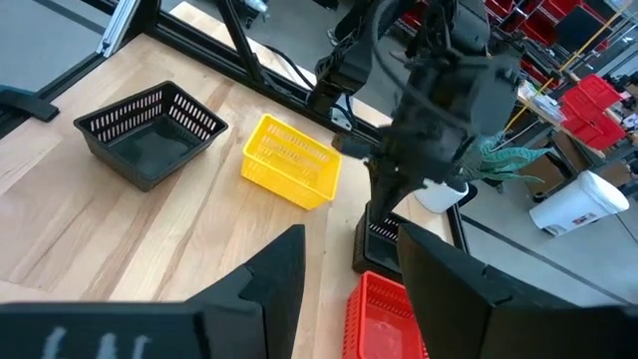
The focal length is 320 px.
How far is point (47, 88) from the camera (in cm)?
42.3
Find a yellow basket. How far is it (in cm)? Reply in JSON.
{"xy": [291, 165], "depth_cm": 56.8}
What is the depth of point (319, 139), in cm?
65.8
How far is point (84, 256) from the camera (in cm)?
33.0
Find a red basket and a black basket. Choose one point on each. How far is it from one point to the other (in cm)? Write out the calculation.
Red basket: at (382, 335), depth ≈ 44.2 cm
Black basket: at (150, 133), depth ≈ 46.0 cm
Offset in the image plane ≈ 43.3 cm
Depth offset = 46.0 - 44.2 = 1.8 cm
Straight-line distance = √(offset in the image plane² + depth offset²) = √(43.3² + 1.8²) = 43.3 cm
